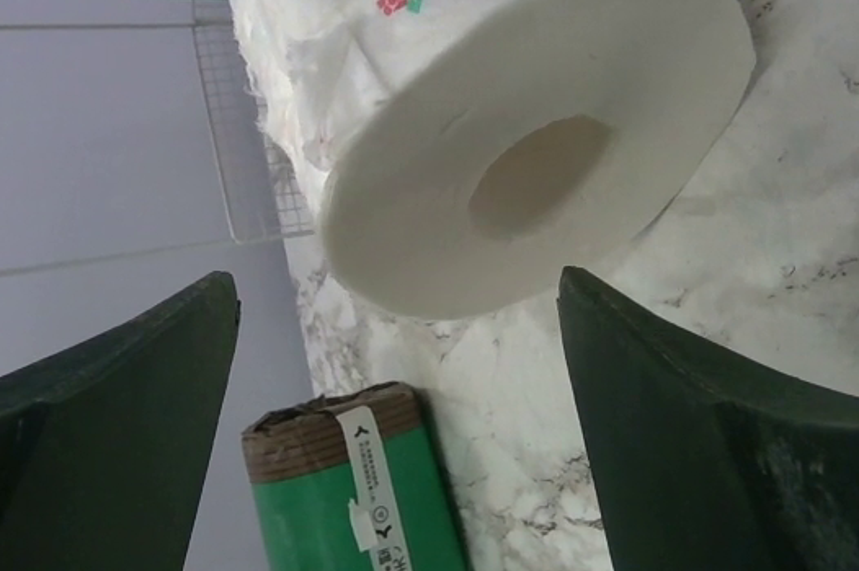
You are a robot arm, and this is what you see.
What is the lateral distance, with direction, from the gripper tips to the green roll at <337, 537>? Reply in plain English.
1.5in left, more or less.
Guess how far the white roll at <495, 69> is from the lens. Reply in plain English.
4.6in or so.
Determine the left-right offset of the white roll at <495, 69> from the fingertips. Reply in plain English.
That's 0.8in right.
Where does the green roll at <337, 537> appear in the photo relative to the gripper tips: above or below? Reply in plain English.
The green roll at <337, 537> appears below the gripper tips in the photo.
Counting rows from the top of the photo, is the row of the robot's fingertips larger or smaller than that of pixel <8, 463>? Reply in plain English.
The row number is smaller for the robot's fingertips.
